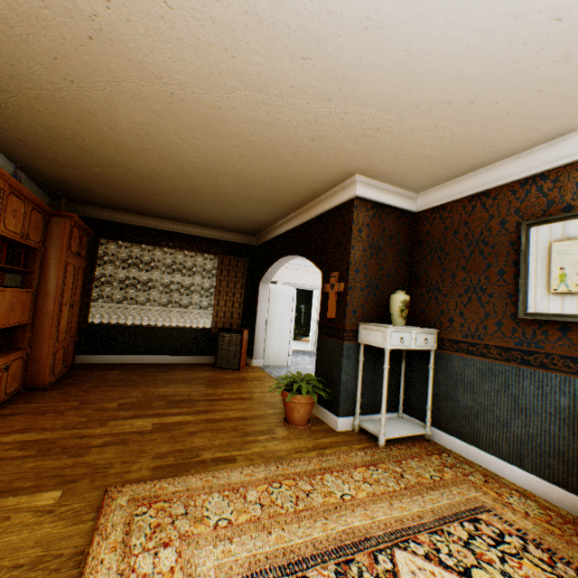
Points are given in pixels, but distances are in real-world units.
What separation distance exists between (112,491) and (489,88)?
4037 millimetres

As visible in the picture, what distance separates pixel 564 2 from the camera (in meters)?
1.52

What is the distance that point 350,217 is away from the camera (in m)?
3.82

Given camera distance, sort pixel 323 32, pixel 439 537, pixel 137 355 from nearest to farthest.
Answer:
pixel 323 32
pixel 439 537
pixel 137 355

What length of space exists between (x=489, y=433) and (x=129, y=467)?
347 centimetres

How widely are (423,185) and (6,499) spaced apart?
4.95 meters

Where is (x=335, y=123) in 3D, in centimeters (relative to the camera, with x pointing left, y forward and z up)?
(-43, 266, 153)

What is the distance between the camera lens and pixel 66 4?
1760 millimetres

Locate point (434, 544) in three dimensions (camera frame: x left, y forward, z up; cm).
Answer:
(-95, 188, -166)

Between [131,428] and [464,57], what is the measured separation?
4409 mm

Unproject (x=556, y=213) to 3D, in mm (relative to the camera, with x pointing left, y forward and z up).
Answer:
(-2459, 2654, 693)

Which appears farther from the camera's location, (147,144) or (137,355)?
(137,355)

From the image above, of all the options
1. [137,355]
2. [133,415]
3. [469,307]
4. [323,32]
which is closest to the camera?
[323,32]

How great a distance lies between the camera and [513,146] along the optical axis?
279 cm

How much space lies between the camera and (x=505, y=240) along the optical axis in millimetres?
3033

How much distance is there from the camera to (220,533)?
1.82m

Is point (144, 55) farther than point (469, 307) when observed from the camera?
No

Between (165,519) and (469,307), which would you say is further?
(469,307)

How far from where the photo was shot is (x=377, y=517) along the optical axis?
6.81 ft

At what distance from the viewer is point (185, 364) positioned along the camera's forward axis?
654 centimetres

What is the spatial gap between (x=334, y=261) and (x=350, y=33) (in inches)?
102

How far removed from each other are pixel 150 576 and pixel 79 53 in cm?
337

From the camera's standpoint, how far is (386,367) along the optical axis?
3.25 meters
